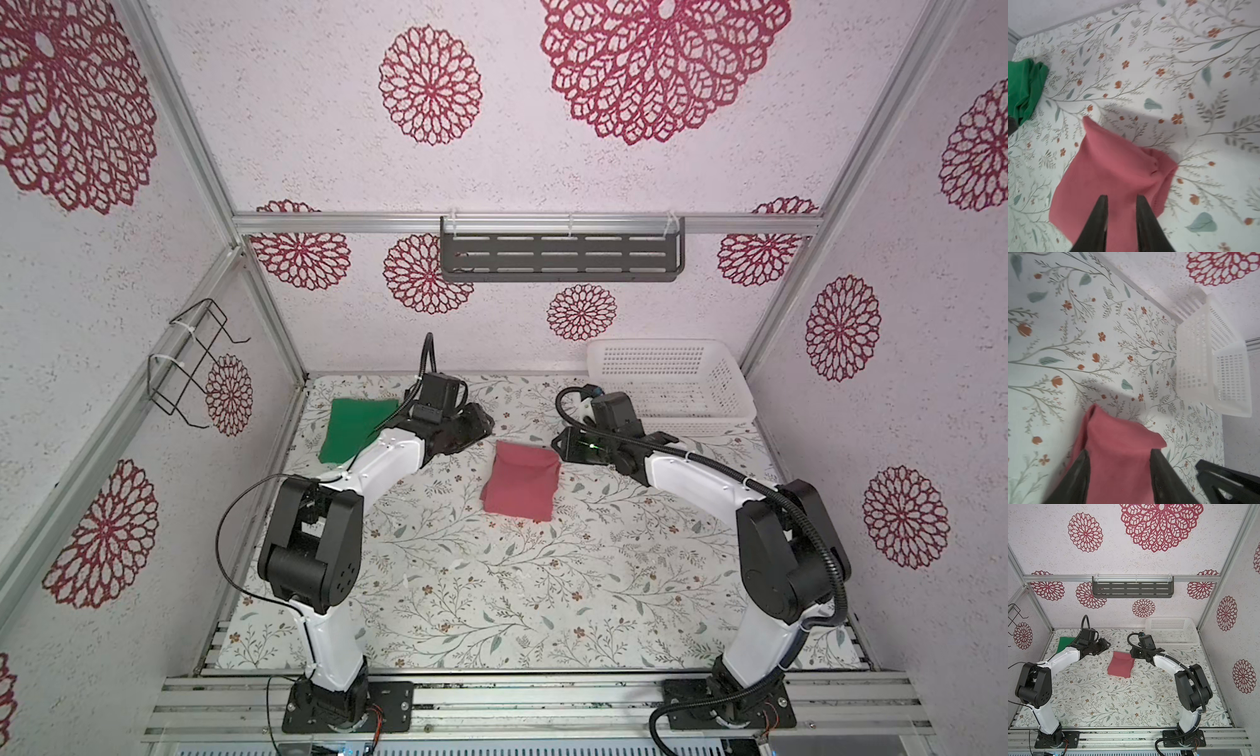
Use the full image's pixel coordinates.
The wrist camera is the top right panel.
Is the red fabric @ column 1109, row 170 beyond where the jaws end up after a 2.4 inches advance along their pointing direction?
Yes.
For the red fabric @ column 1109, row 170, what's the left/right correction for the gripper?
Left: 16 millimetres.
